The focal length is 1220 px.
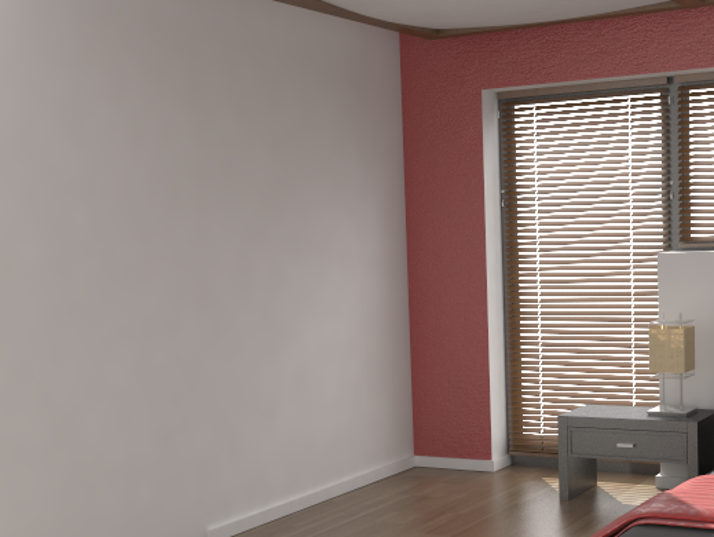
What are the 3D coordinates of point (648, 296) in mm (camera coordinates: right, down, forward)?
(1562, 150, 6481)

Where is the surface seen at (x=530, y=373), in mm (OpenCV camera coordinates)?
(975, 591, 6803)

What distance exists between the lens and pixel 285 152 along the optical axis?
5.97 metres

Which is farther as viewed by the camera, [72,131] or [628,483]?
[628,483]

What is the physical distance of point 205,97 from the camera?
5.46 meters

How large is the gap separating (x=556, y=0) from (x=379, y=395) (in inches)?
93.8

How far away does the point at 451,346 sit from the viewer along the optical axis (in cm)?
684

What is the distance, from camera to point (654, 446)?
570 cm

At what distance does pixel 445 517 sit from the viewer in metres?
5.70

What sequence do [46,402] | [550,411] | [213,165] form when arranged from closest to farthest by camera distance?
1. [46,402]
2. [213,165]
3. [550,411]

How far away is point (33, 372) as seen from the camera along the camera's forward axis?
179 inches

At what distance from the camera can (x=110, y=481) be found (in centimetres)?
488

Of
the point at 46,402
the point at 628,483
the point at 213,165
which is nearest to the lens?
the point at 46,402

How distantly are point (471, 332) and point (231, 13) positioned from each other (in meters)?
2.24

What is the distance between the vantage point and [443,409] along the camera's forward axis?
271 inches

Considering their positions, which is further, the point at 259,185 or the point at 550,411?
the point at 550,411

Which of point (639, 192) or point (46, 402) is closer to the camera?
point (46, 402)

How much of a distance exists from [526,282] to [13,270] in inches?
125

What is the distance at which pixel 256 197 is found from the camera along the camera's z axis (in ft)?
18.9

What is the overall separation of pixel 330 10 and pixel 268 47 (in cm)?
39

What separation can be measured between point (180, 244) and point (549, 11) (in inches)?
78.3

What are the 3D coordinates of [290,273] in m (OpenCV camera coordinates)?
(-0.32, 0.03, 5.99)

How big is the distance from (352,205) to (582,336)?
4.74 ft
